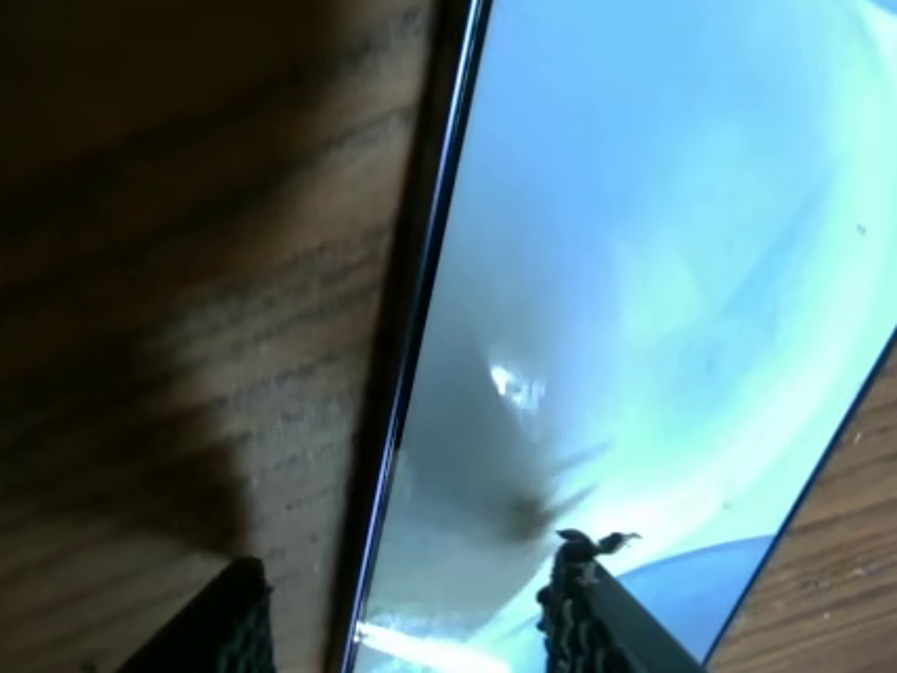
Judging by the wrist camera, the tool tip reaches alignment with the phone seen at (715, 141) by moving up.
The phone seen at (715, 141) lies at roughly 3.1 inches from the camera.
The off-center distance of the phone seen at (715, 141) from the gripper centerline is 1.5 inches to the right.
